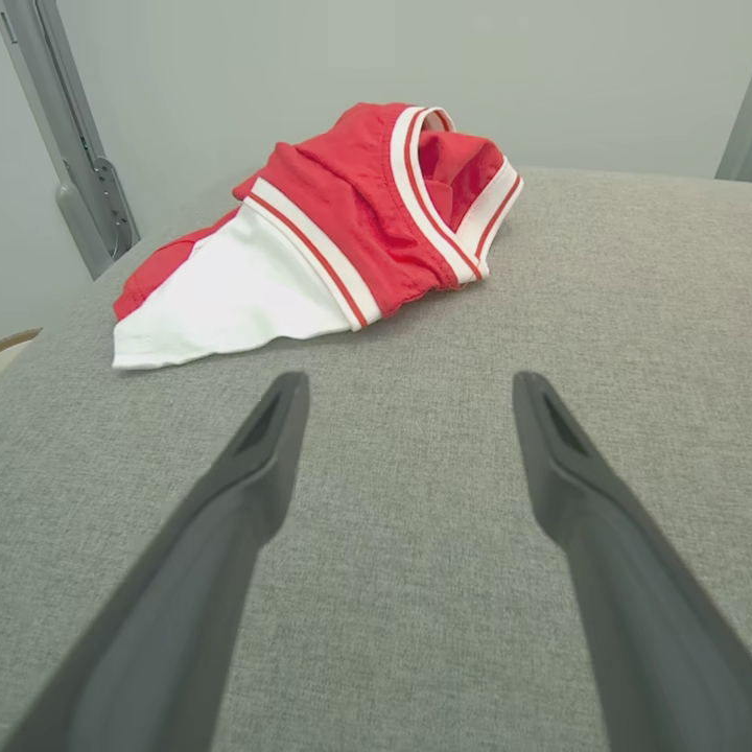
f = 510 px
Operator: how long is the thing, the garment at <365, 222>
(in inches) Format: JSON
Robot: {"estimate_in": 9.7}
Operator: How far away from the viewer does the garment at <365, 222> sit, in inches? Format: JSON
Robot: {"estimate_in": 10.9}
